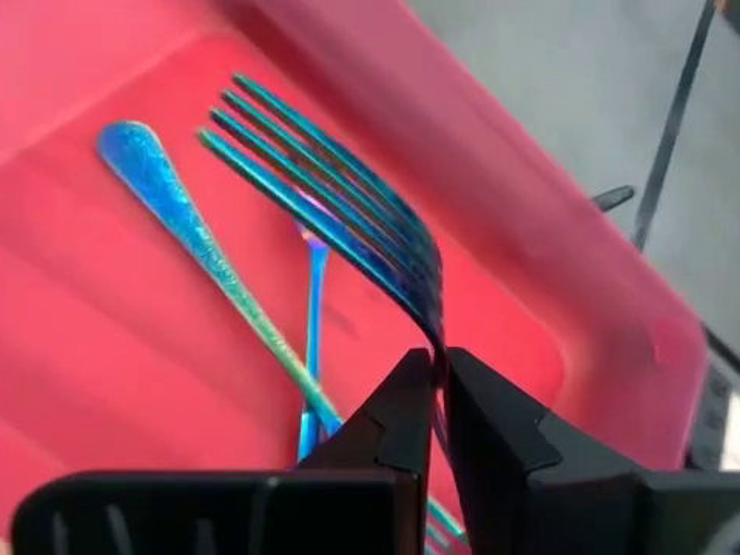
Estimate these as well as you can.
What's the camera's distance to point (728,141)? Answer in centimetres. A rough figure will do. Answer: around 209 centimetres
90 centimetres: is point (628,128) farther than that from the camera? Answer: yes
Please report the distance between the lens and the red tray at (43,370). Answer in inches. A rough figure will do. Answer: around 6 inches
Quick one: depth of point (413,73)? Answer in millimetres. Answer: around 191 millimetres
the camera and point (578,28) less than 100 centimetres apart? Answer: no
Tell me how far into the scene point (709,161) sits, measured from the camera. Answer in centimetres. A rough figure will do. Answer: around 198 centimetres
